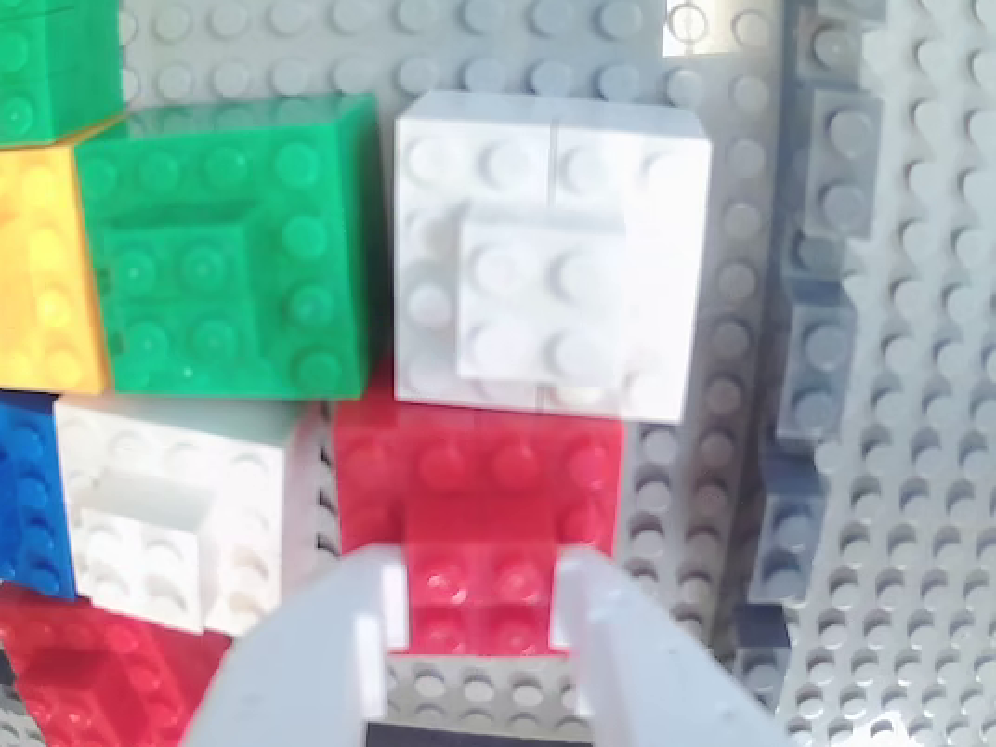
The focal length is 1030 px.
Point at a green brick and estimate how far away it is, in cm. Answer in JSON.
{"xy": [235, 216], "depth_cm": 10.6}
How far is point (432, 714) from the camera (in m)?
0.17
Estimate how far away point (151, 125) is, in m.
0.12
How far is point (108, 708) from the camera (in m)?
0.14
